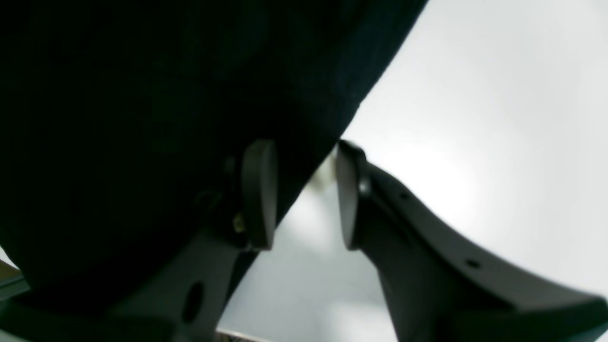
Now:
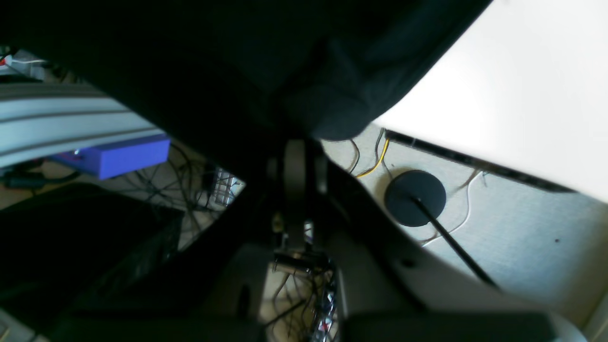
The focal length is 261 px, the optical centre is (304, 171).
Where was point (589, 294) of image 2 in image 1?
out of view
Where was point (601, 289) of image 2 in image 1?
out of view
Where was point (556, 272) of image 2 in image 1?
out of view
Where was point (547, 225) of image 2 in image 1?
out of view
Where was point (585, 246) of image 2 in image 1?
out of view
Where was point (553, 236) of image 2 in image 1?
out of view
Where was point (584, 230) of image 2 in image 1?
out of view
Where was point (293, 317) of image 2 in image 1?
out of view
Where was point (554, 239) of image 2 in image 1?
out of view
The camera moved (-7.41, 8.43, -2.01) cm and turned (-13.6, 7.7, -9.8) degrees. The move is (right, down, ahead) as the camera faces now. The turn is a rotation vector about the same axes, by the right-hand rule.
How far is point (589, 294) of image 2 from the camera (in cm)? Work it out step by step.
Match in image 1: out of view, so can't triangulate
Depth ≈ 99.3 cm
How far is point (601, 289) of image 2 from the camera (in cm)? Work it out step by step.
Match in image 1: out of view, so can't triangulate
Depth ≈ 98.4 cm
